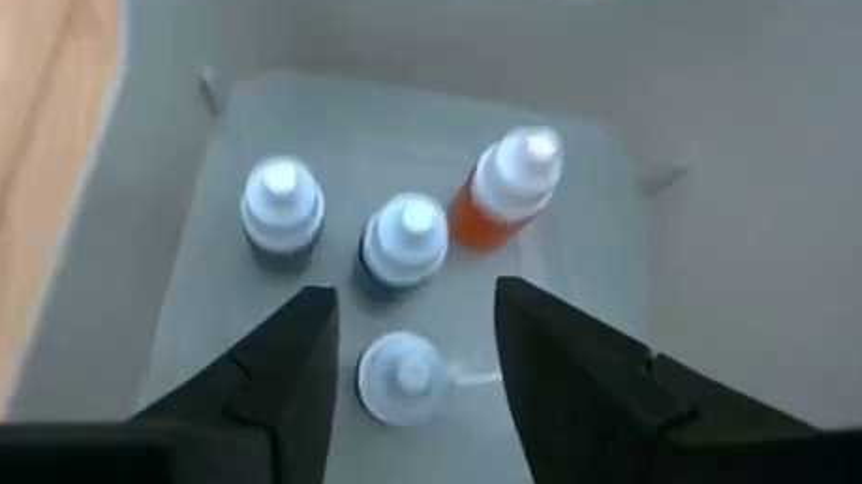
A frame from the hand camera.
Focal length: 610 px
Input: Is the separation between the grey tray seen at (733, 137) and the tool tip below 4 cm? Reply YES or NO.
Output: NO
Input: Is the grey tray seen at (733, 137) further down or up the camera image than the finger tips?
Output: up
